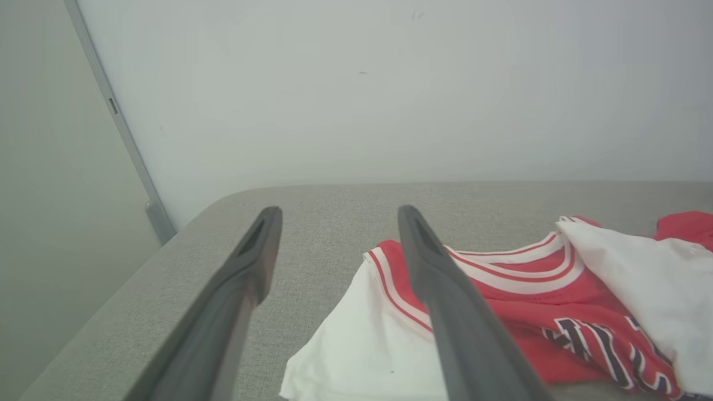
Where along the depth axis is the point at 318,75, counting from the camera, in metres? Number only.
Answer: 0.605
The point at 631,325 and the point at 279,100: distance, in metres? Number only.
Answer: 0.652
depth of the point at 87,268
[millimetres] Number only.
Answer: 631
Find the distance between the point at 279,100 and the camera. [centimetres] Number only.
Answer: 64.3
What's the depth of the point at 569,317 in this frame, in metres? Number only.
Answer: 0.207
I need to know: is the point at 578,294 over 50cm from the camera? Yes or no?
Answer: no
